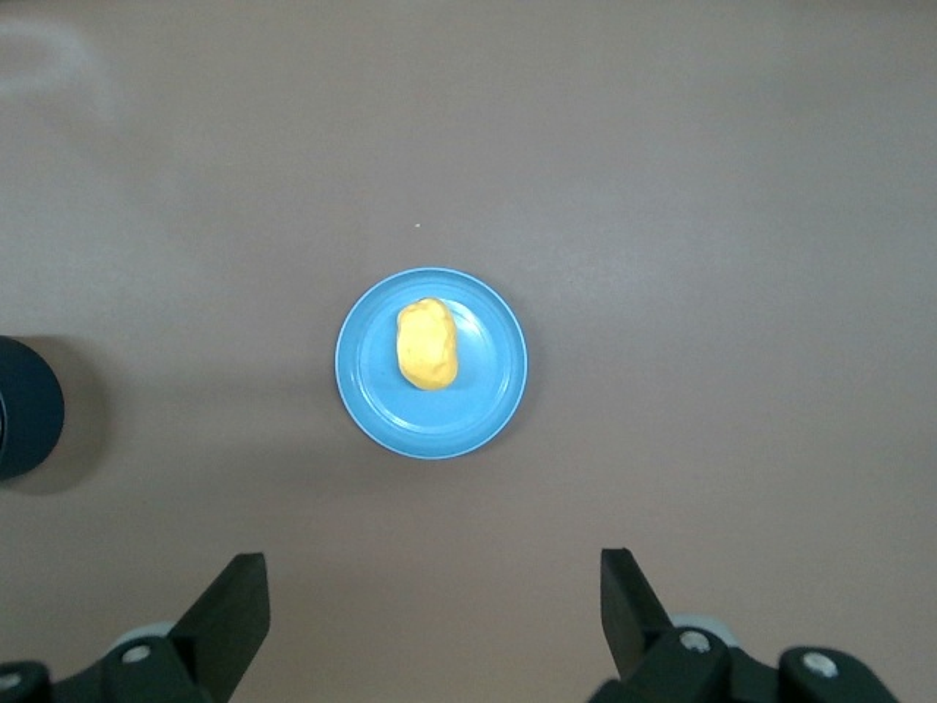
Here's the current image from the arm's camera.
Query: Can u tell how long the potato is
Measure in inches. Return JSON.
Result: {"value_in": 4}
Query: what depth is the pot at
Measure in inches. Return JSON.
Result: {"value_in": 22}
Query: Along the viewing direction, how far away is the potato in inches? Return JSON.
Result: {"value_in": 22}
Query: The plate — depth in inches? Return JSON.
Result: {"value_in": 23}
